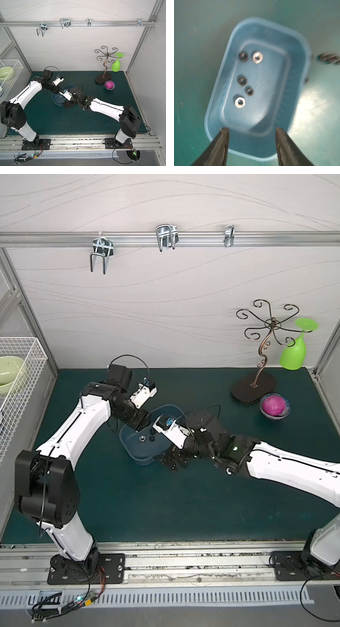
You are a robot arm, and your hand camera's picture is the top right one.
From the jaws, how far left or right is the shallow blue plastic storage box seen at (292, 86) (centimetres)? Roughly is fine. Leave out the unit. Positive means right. +9
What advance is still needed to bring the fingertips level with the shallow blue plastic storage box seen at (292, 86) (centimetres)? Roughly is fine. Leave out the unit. 12
